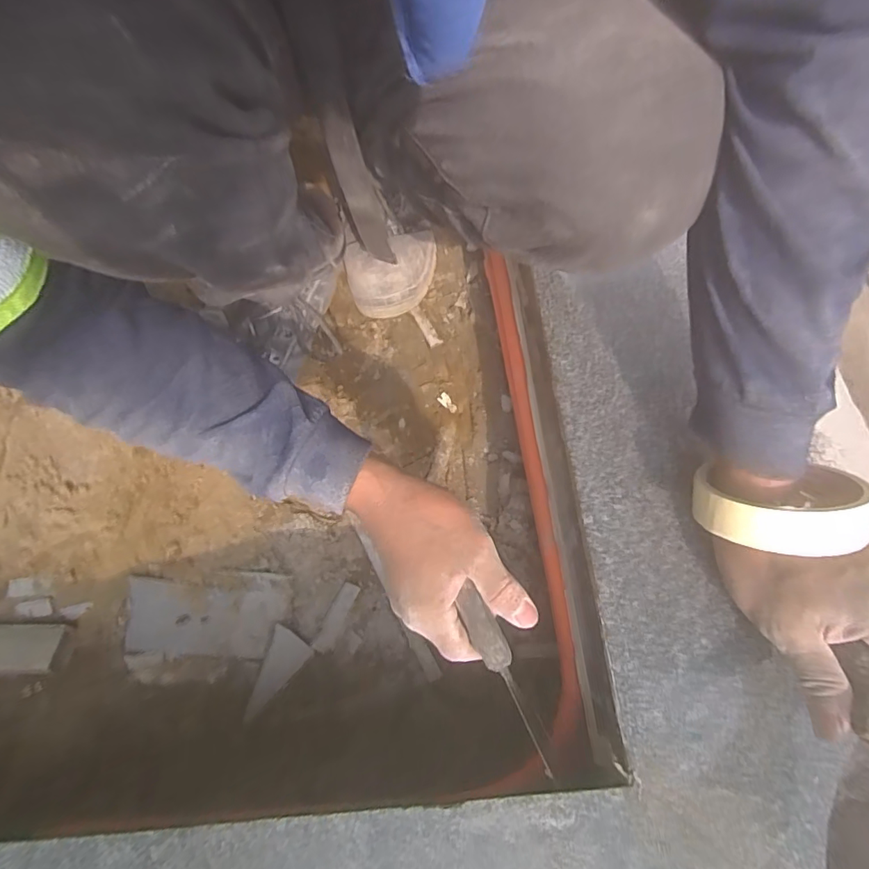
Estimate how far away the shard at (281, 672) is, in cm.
46.9
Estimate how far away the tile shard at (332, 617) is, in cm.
49.3
